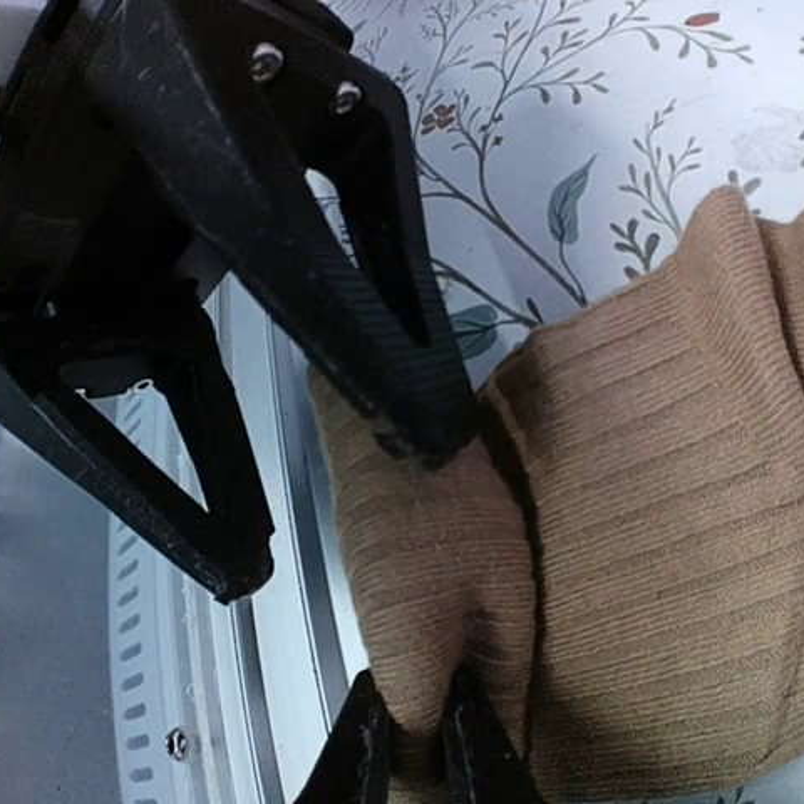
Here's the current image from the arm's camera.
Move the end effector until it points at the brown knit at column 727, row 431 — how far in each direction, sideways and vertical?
46 mm to the right and 50 mm up, roughly.
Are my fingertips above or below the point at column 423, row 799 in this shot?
The fingertips appear above the point at column 423, row 799 in the shot.
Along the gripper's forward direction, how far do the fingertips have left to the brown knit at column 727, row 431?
Approx. 5 mm.
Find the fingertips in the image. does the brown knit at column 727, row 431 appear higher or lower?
The brown knit at column 727, row 431 is higher in the image.
